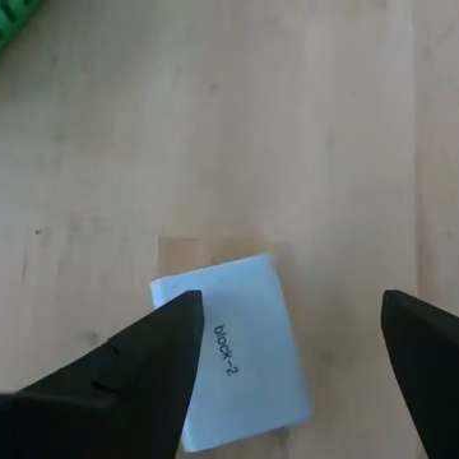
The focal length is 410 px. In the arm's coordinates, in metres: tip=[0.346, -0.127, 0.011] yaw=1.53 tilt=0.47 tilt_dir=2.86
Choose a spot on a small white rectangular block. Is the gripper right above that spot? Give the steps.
Small white rectangular block: at (233, 370)
Going straight down, the gripper lands at: (294, 305)
Gap right in the picture ≈ -0.016 m
Gap up in the picture ≈ -0.016 m
Picture right, in the arm's axes = (cos(yaw), sin(yaw)) = (cos(1.53), sin(1.53)) = (0.041, 0.999)
Picture up, in the arm's axes = (-sin(yaw), cos(yaw)) = (-0.999, 0.041)
Move = gap right × picture right + gap up × picture up = -0.016 × (0.041, 0.999) + (-0.016) × (-0.999, 0.041) = (0.015, -0.017) m
Goal = tip + move = (0.346, -0.127) + (0.015, -0.017) = (0.361, -0.144) m
Distance to move = √(0.015² + (-0.017)²) = 0.023 m
Lined up (within 0.02 m)? 0.023 ≥ 0.02, so no
